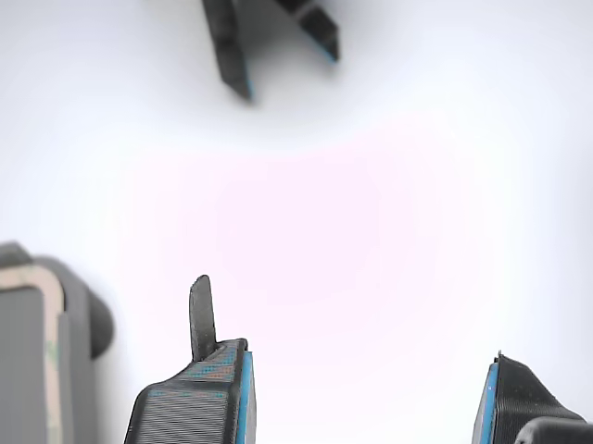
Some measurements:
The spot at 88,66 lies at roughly 42.9cm from the camera.
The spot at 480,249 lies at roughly 35.4cm from the camera.
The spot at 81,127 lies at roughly 40.6cm from the camera.
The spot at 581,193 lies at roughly 36.4cm from the camera.
